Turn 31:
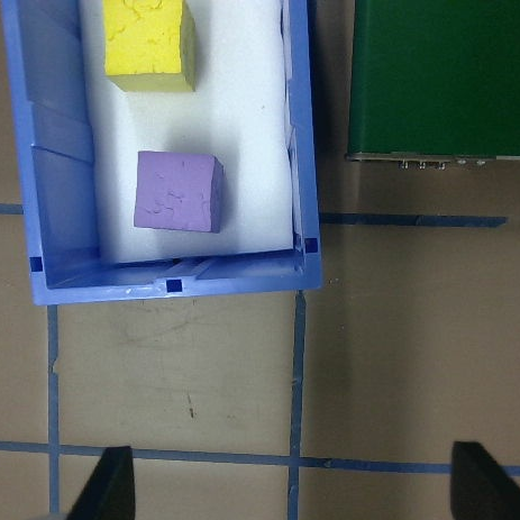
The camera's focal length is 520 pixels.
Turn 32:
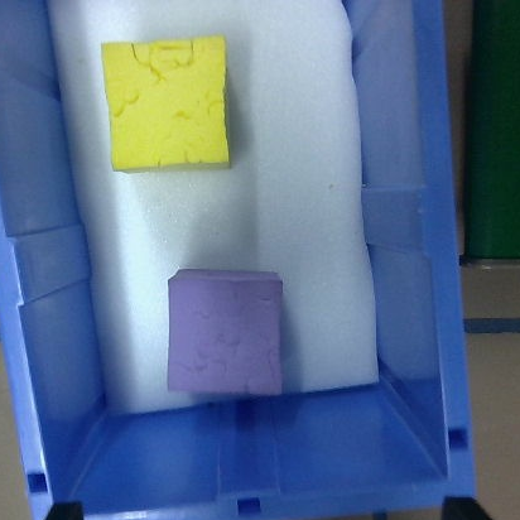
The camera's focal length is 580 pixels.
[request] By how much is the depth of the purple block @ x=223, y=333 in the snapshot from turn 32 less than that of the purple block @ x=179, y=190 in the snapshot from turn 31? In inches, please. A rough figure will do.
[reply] 4 inches
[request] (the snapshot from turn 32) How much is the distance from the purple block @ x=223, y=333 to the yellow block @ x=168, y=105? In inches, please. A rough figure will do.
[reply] 5 inches
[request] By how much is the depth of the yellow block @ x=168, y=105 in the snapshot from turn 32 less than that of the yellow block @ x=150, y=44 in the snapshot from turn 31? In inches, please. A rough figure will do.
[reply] 4 inches
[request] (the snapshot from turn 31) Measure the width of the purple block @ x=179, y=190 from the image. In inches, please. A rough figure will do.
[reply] 3 inches
